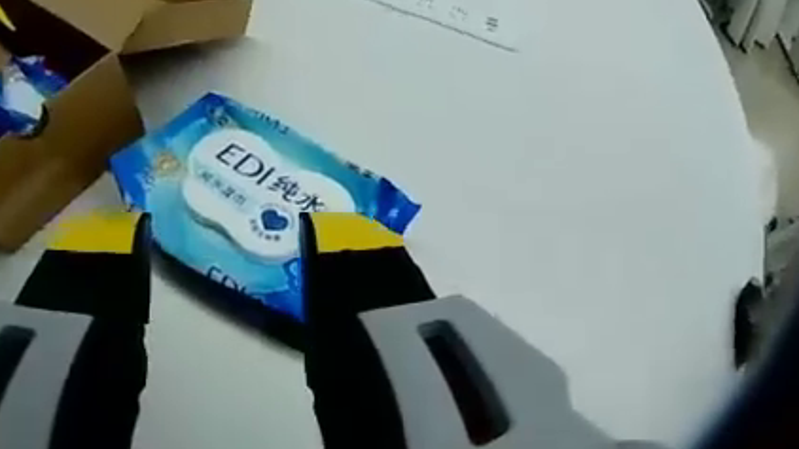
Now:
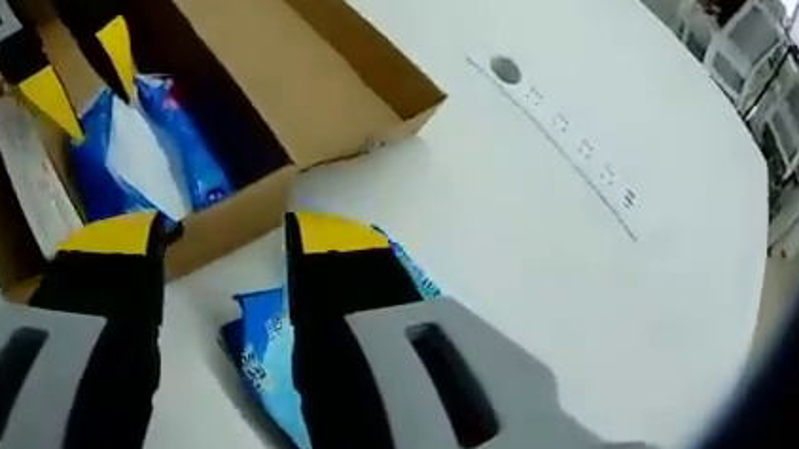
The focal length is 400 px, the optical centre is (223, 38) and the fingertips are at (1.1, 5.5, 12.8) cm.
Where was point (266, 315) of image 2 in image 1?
[133, 169]
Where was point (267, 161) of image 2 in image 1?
[96, 57]
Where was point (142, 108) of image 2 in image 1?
[25, 77]
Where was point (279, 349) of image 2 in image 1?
[154, 195]
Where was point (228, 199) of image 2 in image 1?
[71, 83]
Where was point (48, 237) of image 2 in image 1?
out of view
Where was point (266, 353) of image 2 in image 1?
[144, 200]
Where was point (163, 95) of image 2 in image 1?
[39, 67]
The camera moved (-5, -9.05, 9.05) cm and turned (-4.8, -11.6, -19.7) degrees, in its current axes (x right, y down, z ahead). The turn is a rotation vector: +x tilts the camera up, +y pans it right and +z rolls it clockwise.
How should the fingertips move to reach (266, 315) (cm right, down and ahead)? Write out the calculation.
In image 1: (133, 169)
Lens distortion: too large to triangulate
Estimated depth: about 16.4 cm
Right of the camera: about 2.1 cm
Down from the camera: about 13.8 cm
From the fingertips = (right, down, depth) - fingertips = (2.1, 13.8, 16.4) - (1.1, 5.5, 12.8) = (1.0, 8.3, 3.6) cm
Would the fingertips close on that exact spot? no
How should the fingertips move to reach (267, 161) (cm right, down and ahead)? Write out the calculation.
In image 1: (96, 57)
Lens distortion: small
With the camera's turn undone = (96, 57) rotated by (4.8, 11.6, 19.7) degrees = (186, -5)
Shift in y = -5 - 161 = -166 px
Pixels from centre = -5 - 38 = -43 px
Depth = (focal length * move down - pixels from centre * move ahead) / shift = (400 * (-9.05) - (-43) * 9.05) / (-166) = (-3620 - (-389.15)) / (-166) = -3230.85 / (-166) = 19.5 cm
Right of the camera: about 2.2 cm
Down from the camera: about 6.2 cm
From the fingertips = (right, down, depth) - fingertips = (2.2, 6.2, 19.5) - (1.1, 5.5, 12.8) = (1.1, 0.7, 6.7) cm
Would the fingertips close on that exact spot? no
